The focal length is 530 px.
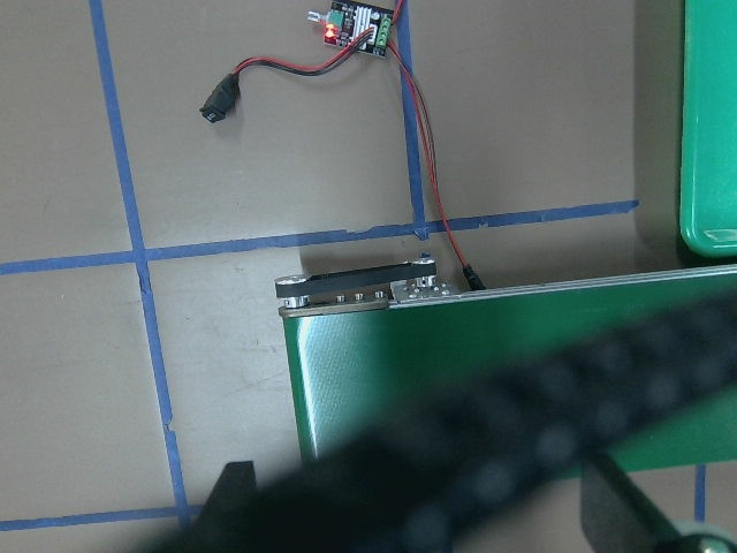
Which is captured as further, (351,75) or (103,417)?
(103,417)

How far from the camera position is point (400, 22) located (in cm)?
42.4

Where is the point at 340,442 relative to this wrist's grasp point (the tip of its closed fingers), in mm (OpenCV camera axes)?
(-36, 67, 244)

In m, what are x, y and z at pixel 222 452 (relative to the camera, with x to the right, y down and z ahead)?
(-0.135, 0.157, 0.483)

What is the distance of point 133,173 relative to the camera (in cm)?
44.1

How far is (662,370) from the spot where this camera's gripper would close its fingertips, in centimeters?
10.7

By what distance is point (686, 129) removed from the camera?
419mm

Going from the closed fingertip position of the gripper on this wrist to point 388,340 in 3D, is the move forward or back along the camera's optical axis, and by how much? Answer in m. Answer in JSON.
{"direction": "forward", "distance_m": 0.233}

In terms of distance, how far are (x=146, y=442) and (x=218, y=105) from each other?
30.2cm

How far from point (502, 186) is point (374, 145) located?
0.366 feet

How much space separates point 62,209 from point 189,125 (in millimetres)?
129

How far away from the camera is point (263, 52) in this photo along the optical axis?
42.6 cm

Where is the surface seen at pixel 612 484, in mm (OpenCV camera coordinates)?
(57, 48, 125)

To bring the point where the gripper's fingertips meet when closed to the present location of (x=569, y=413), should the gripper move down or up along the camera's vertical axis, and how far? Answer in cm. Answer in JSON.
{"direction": "up", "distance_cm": 2.0}

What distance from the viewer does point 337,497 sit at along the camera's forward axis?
0.102 metres

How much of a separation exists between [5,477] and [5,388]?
0.283ft

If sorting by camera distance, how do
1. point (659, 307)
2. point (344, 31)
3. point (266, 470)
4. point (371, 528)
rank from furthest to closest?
point (266, 470) > point (344, 31) > point (659, 307) > point (371, 528)

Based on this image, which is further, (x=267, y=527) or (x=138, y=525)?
(x=138, y=525)

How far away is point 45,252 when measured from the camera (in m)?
0.451

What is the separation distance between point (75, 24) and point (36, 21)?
0.031m

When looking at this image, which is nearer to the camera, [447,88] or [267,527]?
[267,527]

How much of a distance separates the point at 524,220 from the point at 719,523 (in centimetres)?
34.7

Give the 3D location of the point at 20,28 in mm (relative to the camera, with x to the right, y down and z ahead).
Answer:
(-280, -199, 422)

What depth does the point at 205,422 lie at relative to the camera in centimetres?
47.8

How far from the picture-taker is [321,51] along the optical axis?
42.6cm

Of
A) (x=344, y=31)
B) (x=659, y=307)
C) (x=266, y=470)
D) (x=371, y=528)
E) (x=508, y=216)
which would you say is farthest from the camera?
(x=266, y=470)

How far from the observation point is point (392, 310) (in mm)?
389
